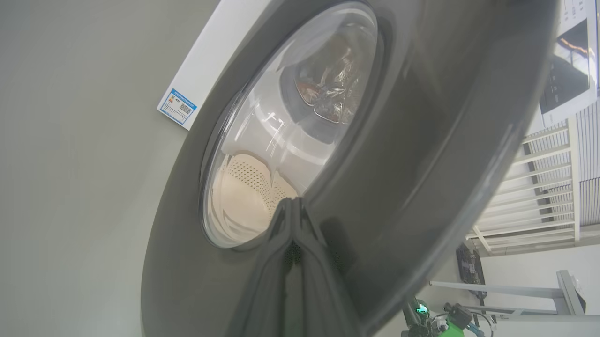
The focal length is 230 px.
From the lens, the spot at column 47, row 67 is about 0.484m away.
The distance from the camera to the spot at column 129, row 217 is 0.502m.
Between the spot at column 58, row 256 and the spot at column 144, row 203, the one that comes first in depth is the spot at column 58, row 256.
